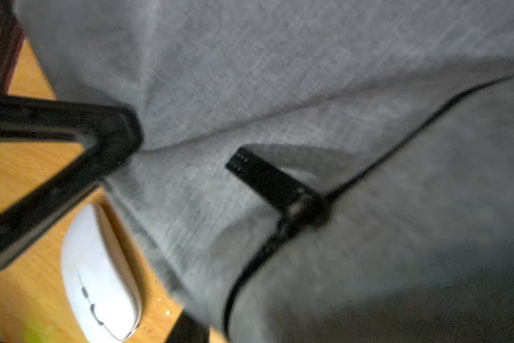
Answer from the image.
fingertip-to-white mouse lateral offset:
left: 10.7 centimetres
